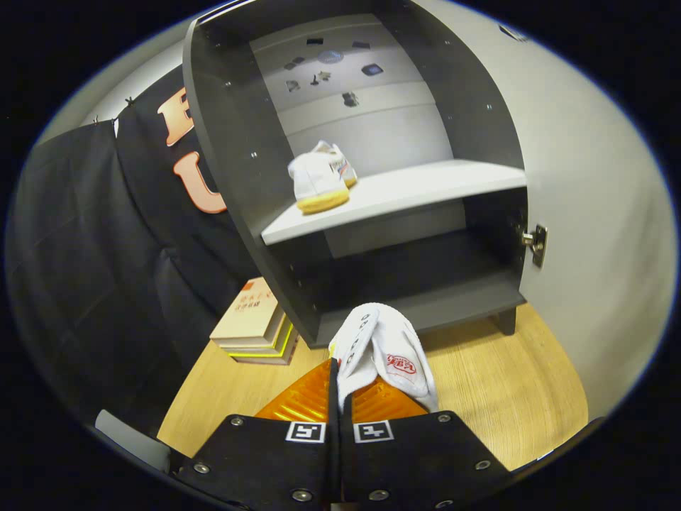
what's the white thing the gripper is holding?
it's a white shoe with a red logo on it.
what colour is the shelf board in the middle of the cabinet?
the shelf board is white.
in the picture how much farther away the spot at <279, 103> is than the spot @ <323, 201>
No need to be exact. Don't use digits.
sixteen centimetres
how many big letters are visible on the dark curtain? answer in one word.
two
distance from the spot at <428, 355> to the spot @ <323, 201>? No need to be exact. Don't use digits.
thirty-four centimetres
